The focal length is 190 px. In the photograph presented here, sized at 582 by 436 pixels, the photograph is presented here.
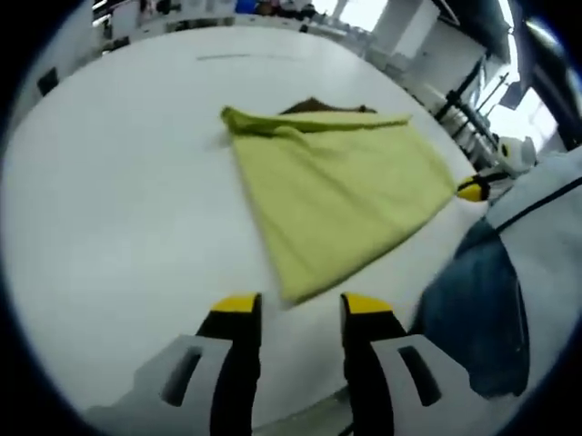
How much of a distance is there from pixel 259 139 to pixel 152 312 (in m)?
0.185

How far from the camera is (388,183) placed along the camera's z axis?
21.4 centimetres

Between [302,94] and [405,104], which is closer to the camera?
[302,94]

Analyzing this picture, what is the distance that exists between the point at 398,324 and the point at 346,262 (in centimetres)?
8.3

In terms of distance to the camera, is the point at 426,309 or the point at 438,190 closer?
the point at 426,309

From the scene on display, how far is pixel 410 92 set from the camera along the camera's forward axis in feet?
10.454

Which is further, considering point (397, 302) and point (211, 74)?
point (211, 74)

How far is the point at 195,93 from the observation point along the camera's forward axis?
0.703 feet

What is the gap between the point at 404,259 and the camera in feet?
0.575

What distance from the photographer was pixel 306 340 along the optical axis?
0.117 meters

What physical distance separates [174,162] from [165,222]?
0.210 feet

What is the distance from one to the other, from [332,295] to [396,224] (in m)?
0.105

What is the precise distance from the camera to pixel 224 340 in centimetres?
6.2

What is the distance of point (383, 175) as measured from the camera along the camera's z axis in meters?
0.218

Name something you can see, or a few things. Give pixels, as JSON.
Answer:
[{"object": "white table", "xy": [118, 182]}]

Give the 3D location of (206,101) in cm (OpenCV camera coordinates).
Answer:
(-12.5, -15.3, 21.0)

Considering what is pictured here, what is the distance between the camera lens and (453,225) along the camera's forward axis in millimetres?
236

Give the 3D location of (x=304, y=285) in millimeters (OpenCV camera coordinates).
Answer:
(4, 52, 133)
